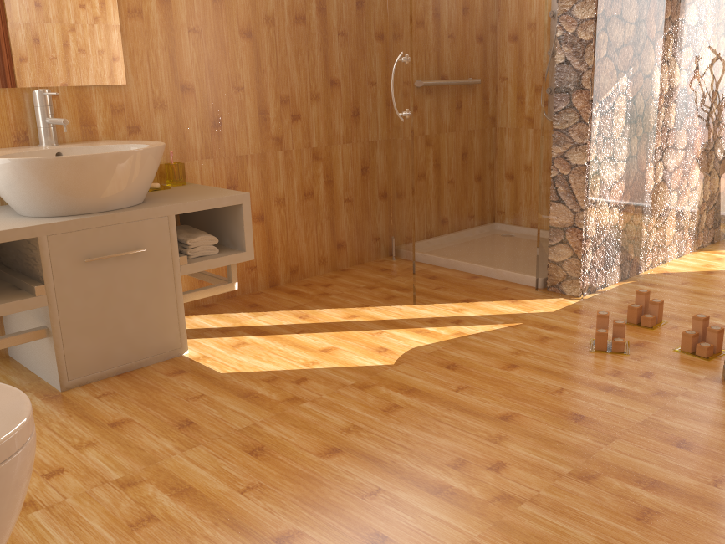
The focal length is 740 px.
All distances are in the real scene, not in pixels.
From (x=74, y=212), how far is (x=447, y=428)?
142 centimetres

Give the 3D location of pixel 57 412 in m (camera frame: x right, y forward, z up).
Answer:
(-0.96, 2.36, -0.44)

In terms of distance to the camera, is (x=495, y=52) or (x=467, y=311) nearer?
(x=467, y=311)

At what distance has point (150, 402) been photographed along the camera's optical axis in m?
2.41

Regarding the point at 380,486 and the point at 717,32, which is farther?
the point at 717,32

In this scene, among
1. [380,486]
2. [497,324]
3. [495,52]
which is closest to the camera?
[380,486]

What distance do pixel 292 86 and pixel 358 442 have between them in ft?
6.62

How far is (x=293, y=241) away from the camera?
371 centimetres

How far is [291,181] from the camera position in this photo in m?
3.64

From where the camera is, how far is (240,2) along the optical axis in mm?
3283

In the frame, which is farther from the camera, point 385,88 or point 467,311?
point 385,88

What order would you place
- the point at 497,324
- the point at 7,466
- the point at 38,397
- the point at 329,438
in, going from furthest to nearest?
the point at 497,324 → the point at 38,397 → the point at 329,438 → the point at 7,466

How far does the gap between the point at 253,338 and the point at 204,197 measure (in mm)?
589

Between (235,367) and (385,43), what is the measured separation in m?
2.06

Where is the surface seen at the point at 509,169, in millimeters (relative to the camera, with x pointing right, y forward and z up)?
(929, 4666, 646)

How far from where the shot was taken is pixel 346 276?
382 cm

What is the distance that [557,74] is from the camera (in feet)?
10.4

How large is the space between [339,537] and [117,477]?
663 mm

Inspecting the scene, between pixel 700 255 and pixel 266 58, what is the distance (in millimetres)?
2529

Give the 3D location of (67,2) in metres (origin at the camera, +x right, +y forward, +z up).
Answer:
(-1.09, 2.78, 1.00)

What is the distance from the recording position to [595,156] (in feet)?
10.4

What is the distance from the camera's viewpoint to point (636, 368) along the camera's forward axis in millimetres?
2540

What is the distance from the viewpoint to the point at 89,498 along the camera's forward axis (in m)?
1.86
